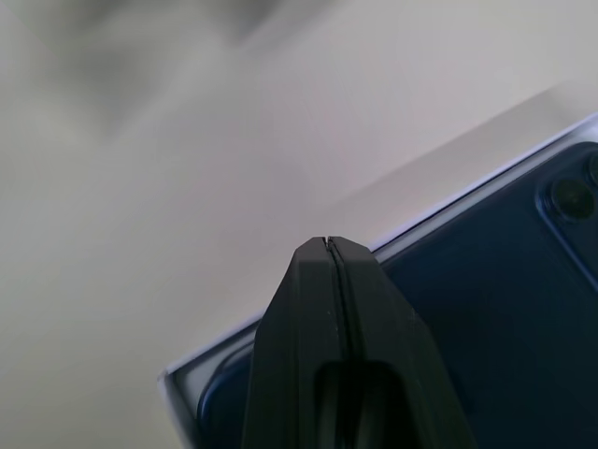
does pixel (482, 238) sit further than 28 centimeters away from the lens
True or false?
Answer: False.
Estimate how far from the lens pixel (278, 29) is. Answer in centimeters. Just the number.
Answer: 14
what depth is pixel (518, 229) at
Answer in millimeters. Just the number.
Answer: 115
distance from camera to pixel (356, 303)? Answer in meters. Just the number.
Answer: 0.07
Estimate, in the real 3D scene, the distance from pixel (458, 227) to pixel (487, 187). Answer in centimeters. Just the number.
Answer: 2
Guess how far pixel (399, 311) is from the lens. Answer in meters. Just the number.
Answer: 0.07
